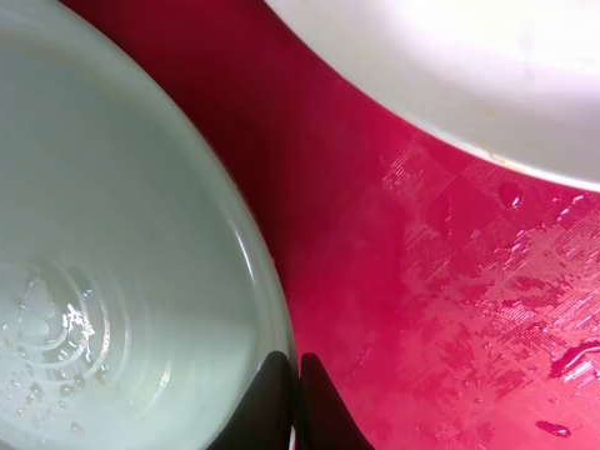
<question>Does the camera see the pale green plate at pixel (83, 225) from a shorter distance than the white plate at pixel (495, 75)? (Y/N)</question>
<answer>N</answer>
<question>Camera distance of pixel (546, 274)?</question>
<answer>0.091 m</answer>
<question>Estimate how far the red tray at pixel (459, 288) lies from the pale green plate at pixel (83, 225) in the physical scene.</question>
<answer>0.100 m</answer>
